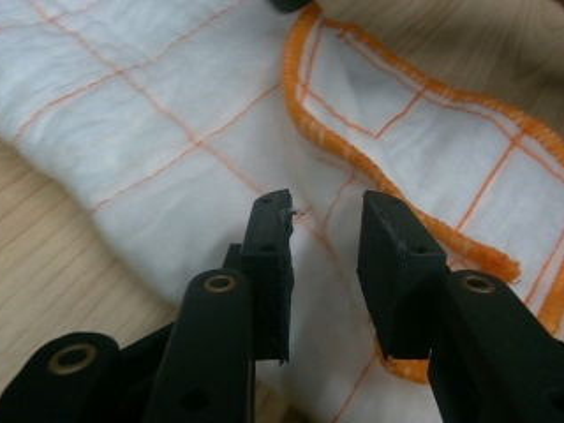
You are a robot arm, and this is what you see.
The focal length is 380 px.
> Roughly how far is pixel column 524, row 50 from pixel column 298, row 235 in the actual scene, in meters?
I'd say 0.165 m.
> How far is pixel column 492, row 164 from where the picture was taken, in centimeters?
About 14.7 cm from the camera.
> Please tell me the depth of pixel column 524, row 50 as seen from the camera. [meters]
Looks like 0.186 m.
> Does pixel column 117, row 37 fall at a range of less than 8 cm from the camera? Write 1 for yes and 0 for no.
0
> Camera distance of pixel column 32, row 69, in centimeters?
Maybe 13.3 cm.
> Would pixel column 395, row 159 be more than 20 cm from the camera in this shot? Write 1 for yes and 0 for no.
0
